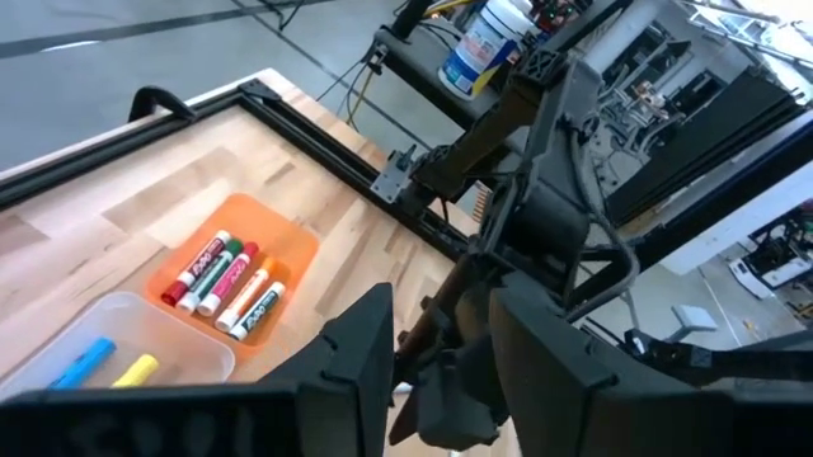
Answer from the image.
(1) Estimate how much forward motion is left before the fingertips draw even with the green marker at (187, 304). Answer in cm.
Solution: 28.8 centimeters more.
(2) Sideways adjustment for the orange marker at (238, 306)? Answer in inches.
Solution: Should be 8.2 inches left.
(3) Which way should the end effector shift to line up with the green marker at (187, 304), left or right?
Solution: The green marker at (187, 304)? left.
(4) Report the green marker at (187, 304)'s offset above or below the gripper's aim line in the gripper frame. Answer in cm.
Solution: Go 16.6 centimeters down.
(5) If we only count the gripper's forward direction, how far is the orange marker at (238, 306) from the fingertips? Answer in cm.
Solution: 31.4 centimeters forward.
